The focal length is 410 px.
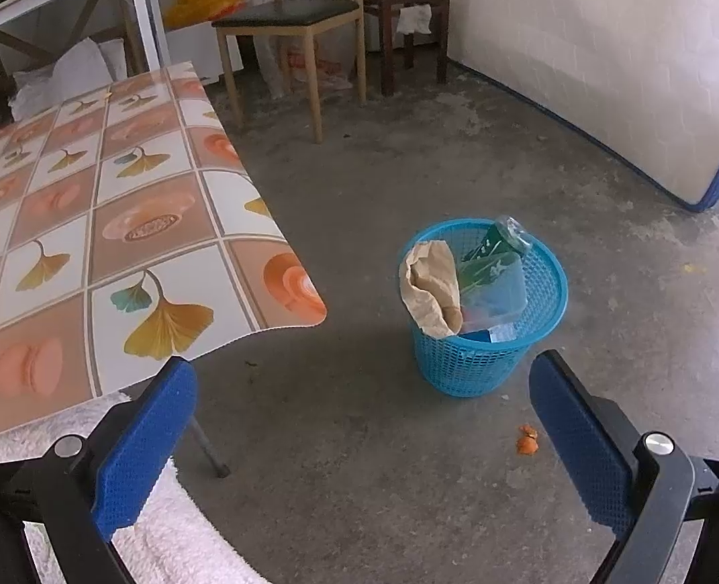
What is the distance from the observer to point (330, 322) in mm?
811

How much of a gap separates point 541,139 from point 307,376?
3.613ft

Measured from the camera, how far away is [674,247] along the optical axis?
87.9cm

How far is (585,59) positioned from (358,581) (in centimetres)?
156.8

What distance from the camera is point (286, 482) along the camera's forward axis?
60.5cm

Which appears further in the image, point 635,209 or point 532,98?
point 532,98

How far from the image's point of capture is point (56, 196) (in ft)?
1.02

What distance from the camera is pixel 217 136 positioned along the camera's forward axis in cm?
37.6

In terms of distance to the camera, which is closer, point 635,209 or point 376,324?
point 376,324

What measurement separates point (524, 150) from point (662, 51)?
1.943 feet

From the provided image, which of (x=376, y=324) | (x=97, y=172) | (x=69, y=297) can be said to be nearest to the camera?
(x=69, y=297)

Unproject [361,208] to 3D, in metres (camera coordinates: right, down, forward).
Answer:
(0.005, -0.213, 1.043)

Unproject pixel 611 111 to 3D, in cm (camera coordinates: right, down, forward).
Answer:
(86.0, -58.5, 111.2)

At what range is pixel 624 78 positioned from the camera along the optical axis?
3.309 feet

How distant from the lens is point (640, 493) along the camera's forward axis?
0.06 m

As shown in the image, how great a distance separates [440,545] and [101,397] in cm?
53.8

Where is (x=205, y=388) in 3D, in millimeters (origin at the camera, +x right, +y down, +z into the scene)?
(-286, 185, 722)

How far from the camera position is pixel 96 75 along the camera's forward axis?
1222 mm

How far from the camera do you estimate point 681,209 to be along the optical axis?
98.0 cm

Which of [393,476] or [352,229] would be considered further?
[352,229]

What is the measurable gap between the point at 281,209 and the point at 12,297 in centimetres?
86.6

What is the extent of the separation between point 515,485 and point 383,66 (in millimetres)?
1441

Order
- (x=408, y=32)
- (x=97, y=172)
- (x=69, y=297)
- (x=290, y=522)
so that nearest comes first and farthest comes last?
(x=69, y=297) < (x=97, y=172) < (x=290, y=522) < (x=408, y=32)
